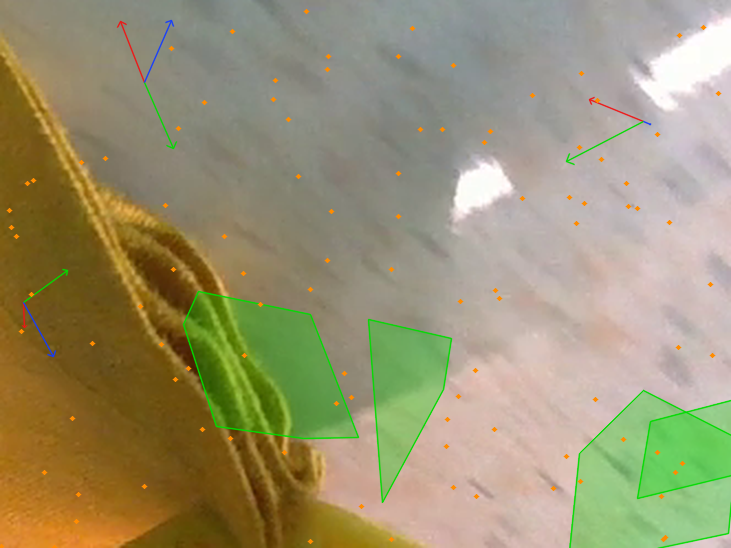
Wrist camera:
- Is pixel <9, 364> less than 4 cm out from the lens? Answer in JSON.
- {"estimate": false}
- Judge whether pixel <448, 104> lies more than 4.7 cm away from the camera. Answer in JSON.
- {"estimate": true}
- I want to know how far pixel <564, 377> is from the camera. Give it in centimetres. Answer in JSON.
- {"estimate_cm": 9.9}
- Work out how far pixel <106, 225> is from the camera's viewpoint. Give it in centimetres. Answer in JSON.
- {"estimate_cm": 7.6}
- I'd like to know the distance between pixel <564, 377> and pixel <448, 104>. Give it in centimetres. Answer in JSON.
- {"estimate_cm": 3.7}
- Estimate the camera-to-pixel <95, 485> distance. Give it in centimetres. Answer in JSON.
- {"estimate_cm": 9.6}
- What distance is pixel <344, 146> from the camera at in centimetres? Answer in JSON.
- {"estimate_cm": 7.8}
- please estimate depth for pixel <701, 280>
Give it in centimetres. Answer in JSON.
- {"estimate_cm": 9.2}
